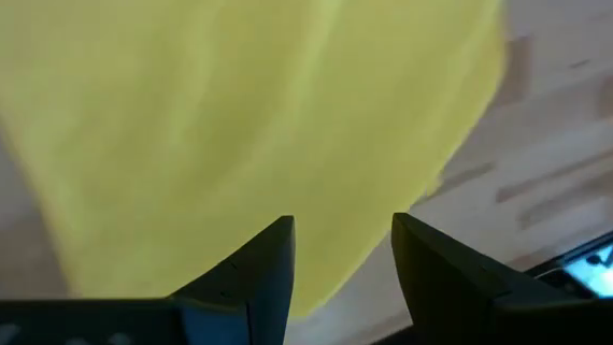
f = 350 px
(1) Next, the distance between pixel 294,317 and pixel 180,240. In inches, please. Just the number.
Solution: 4.5
(2) Next, the distance between pixel 312,44 and pixel 401,25. In inches, please. Just the number.
Solution: 2.2
(3) Next, the distance between pixel 307,163 and pixel 533,240. In inches, please. Just the number.
Solution: 10.0
(4) Estimate the camera's range to pixel 307,163. In inches, please. Just the number.
Solution: 8.6
(5) I want to know how far pixel 107,218 is from the camera. In inches, please. Just the number.
Solution: 7.9
(6) Camera distance of pixel 294,317 (inches)? Just the number.
Solution: 10.9
(7) please estimate depth for pixel 401,25
In inches, please. Just the number.
Solution: 8.1
(8) what depth is pixel 312,44 at
In inches, please. Just the number.
Solution: 7.6
